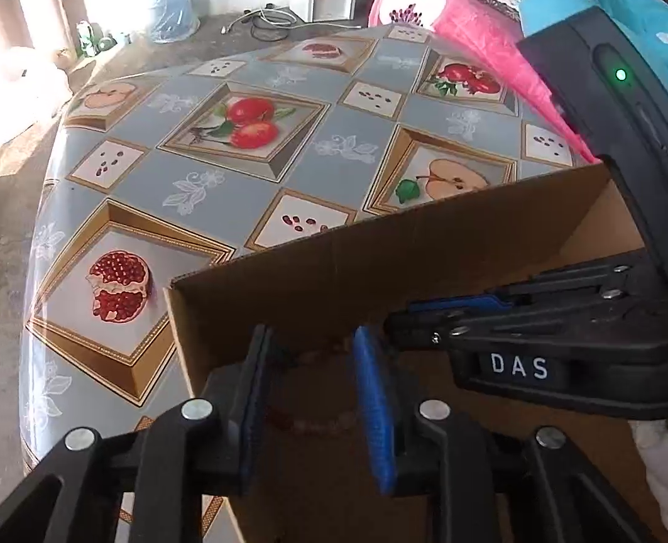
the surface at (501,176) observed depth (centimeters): 35.0
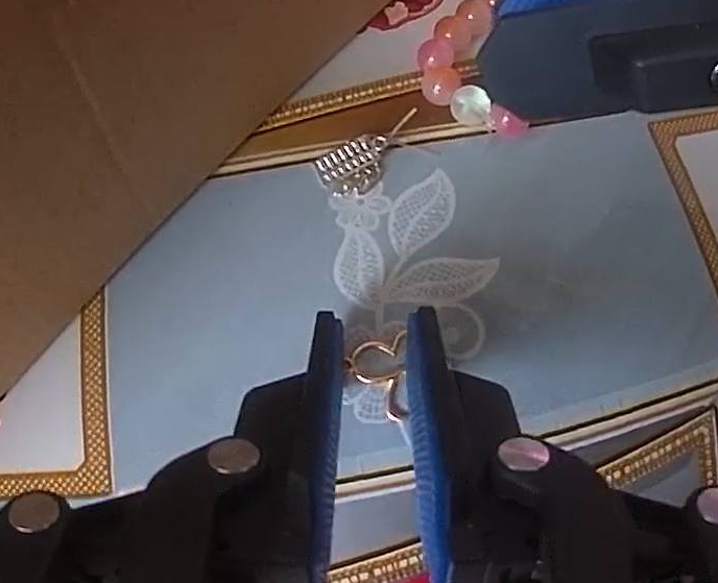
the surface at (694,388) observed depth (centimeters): 13.1
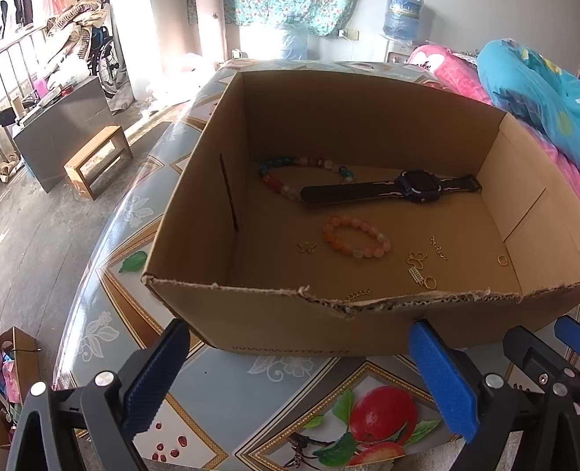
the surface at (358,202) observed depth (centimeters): 27.0
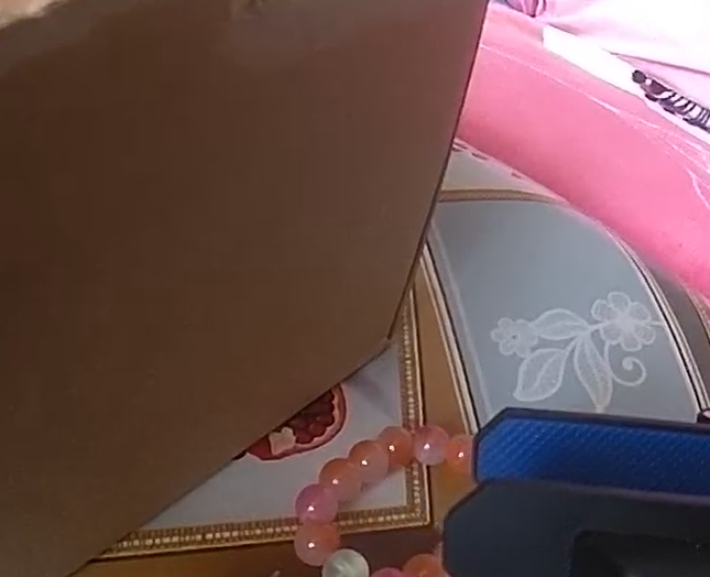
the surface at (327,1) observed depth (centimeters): 9.6
